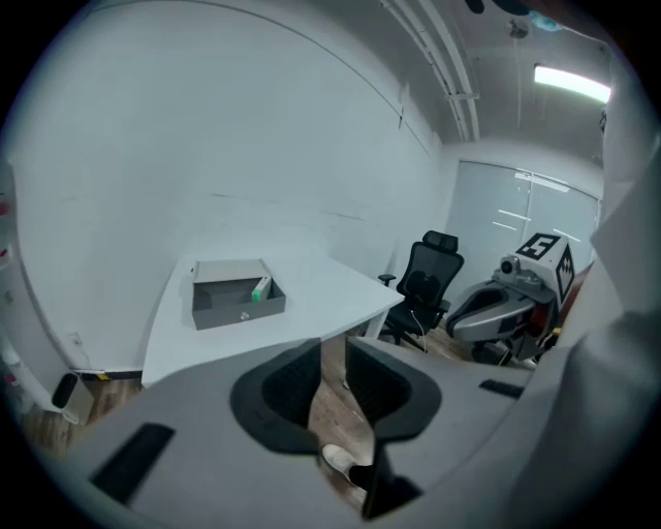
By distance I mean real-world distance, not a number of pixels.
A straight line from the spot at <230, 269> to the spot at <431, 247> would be 158 centimeters long.
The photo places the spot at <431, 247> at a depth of 136 centimeters.
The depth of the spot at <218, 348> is 25 centimeters.
